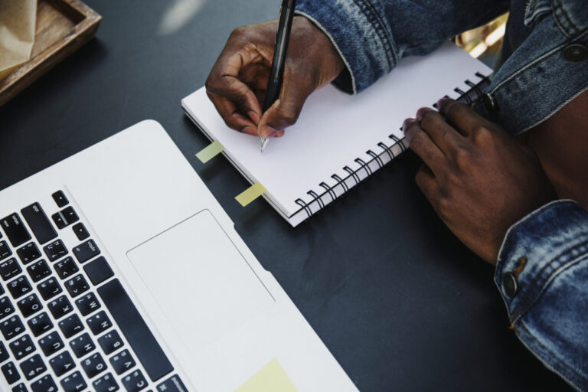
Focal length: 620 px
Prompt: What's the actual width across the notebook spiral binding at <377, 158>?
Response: 1.8 cm

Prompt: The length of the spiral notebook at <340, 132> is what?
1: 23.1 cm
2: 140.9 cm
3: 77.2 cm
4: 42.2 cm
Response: 1

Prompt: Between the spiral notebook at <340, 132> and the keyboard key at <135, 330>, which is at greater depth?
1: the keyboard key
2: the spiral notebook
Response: 2

